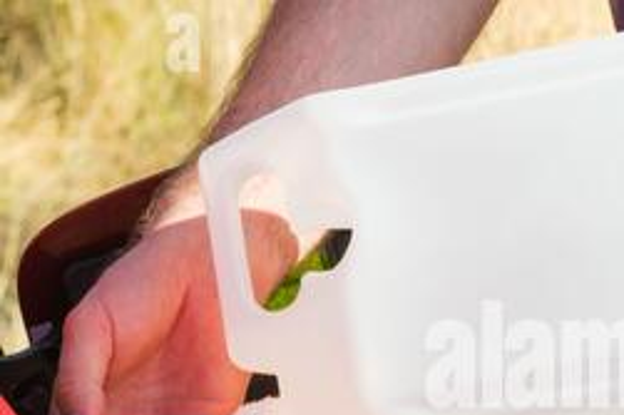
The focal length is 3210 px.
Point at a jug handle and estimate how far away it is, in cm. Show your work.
Location: (232, 247)
Edge pixels: (224, 140), (249, 371)
Apparent size = √((249 − 224)² + (371 − 140)²) = 232 px
Physical size ≈ 10.3 cm
Distance from the camera = focal length × physical size / apparent size = 3210 × 10.3 / 232 = 142.5 cm
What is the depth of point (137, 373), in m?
1.538
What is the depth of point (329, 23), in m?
1.649
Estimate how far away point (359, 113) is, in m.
1.394
